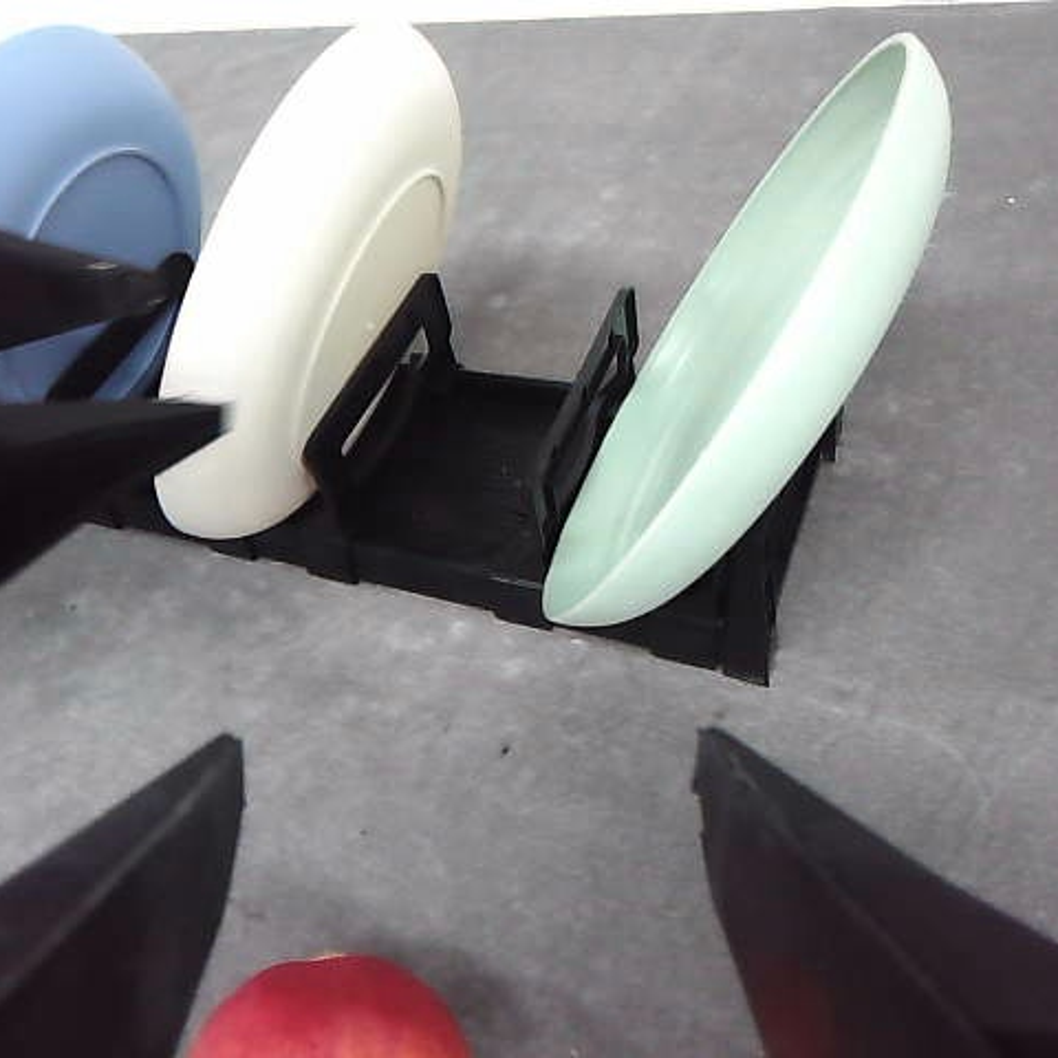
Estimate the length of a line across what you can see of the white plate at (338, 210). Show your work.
True size: about 18.3 cm
Edge pixels: (170, 521), (432, 49)
Size in the image = sqrt((432 - 170)^2 + (521 - 49)^2) = 540 px
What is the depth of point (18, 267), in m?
0.288
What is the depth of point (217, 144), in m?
0.703
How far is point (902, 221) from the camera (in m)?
0.229
